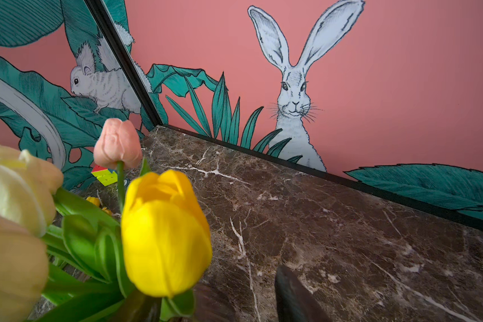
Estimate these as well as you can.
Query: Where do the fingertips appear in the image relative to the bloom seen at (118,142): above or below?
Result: The fingertips appear below the bloom seen at (118,142) in the image.
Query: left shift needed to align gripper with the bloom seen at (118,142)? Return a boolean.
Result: True
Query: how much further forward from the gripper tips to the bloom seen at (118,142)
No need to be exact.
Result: 0.07 metres from the fingertips.
